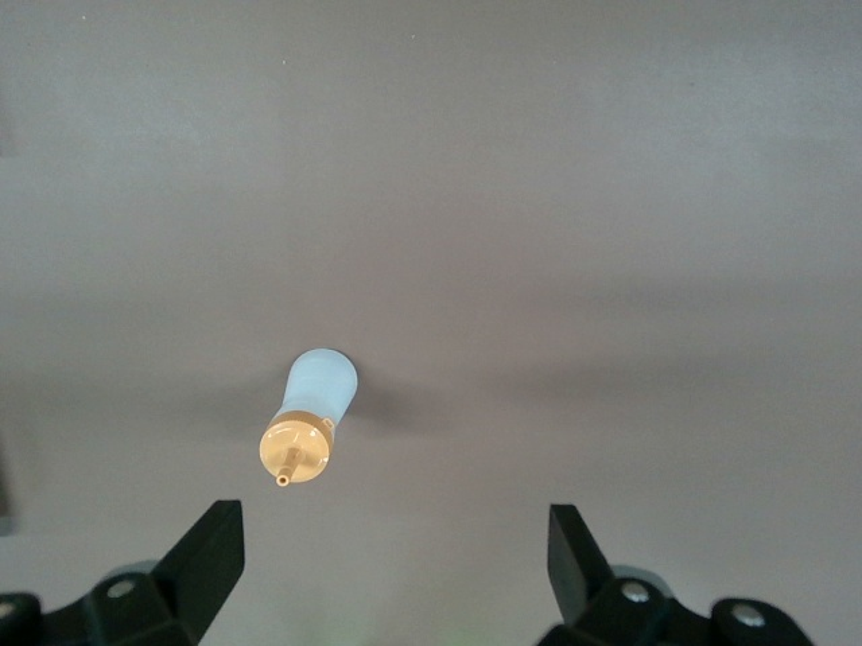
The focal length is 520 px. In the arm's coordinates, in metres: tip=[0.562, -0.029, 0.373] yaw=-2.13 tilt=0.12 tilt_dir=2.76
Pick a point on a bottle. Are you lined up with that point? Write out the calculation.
Bottle: pixel (298, 440)
Going straight down, the gripper lands at: (411, 299)
Gap right in the picture ≈ -0.085 m
Gap up in the picture ≈ -0.077 m
Picture right, in the arm's axes = (cos(yaw), sin(yaw)) = (cos(-2.13), sin(-2.13)) = (-0.531, -0.848)
Picture up, in the arm's axes = (-sin(yaw), cos(yaw)) = (0.848, -0.531)
Move = gap right · picture right + gap up · picture up = -0.085 · (-0.531, -0.848) + (-0.077) · (0.848, -0.531) = (-0.020, 0.113) m
Goal = tip + move = (0.562, -0.029) + (-0.020, 0.113) = (0.542, 0.084) m
Distance to move = √((-0.020)² + 0.113²) = 0.115 m
Lined up (within 0.02 m)? 0.115 ≥ 0.02, so no
